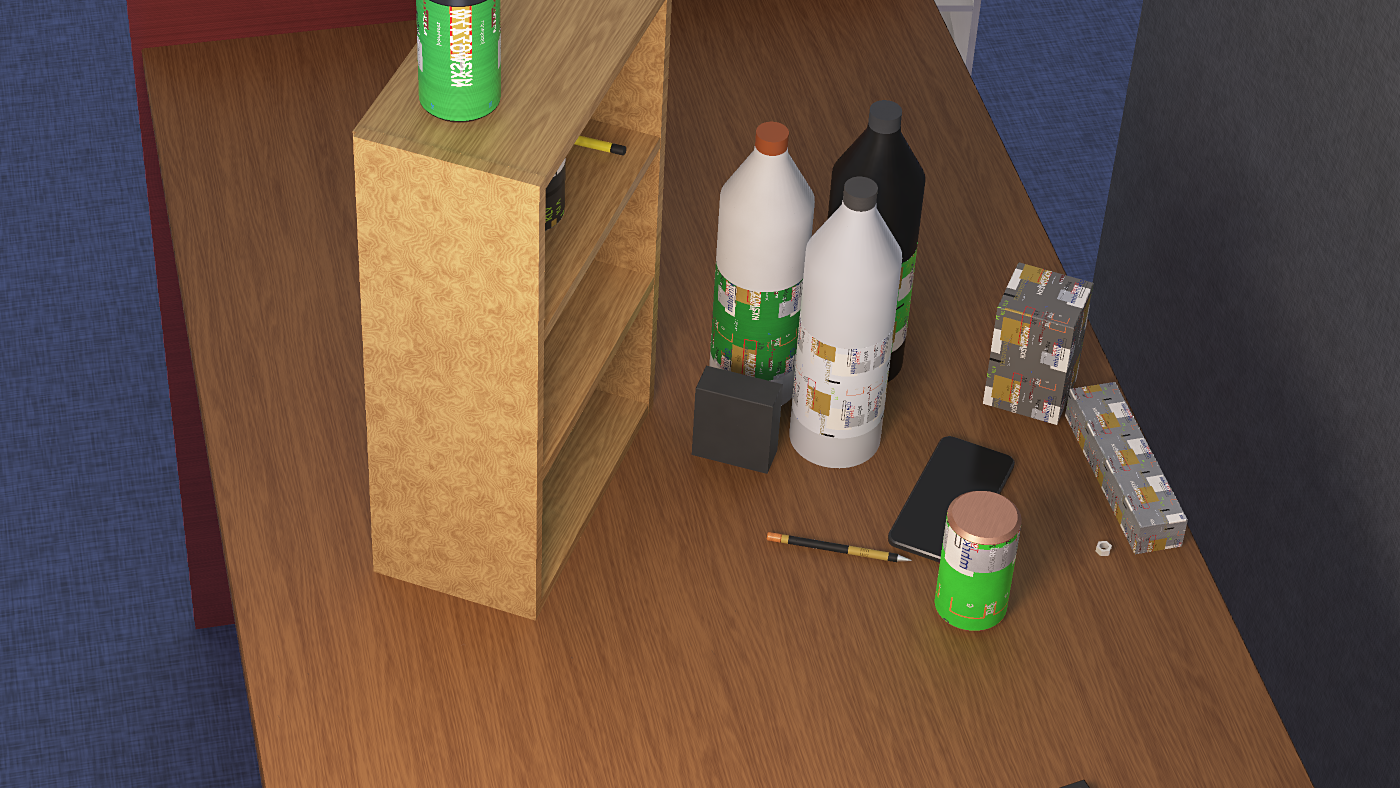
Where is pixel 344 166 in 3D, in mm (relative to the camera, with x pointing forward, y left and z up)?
(3135, 373, 239)

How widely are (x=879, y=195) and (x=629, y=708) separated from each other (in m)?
0.533

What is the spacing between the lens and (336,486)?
279.7 centimetres

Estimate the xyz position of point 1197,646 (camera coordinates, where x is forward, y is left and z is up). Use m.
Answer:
(2.698, -0.450, -0.228)

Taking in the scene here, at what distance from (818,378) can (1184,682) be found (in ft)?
1.428

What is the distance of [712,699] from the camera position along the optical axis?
2.628 meters

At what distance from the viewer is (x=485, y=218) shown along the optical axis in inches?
93.65

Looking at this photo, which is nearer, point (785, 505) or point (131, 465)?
point (785, 505)

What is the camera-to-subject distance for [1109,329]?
3.850 metres

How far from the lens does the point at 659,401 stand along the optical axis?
114.12 inches

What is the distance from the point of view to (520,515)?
259.9 centimetres

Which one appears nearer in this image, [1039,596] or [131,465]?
[1039,596]

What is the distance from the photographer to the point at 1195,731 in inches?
103.37

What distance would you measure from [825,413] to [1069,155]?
201.4 cm

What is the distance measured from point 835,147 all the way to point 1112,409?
49.9 cm

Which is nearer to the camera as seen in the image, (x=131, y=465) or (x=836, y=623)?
(x=836, y=623)

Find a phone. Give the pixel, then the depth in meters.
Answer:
(938, 489), 2.817 meters

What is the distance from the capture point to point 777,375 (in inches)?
112.91
